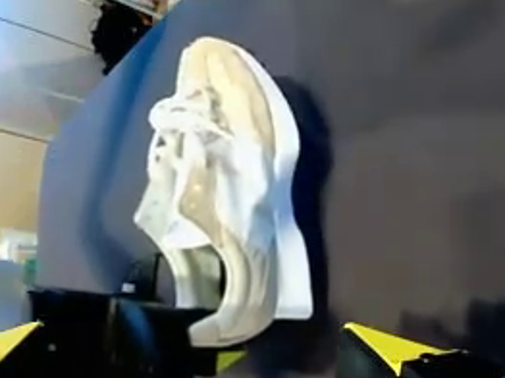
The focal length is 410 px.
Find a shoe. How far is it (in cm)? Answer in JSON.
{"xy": [212, 211], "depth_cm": 30.8}
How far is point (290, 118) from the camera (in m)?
0.35
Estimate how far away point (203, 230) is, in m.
0.30
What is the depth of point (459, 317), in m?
0.25
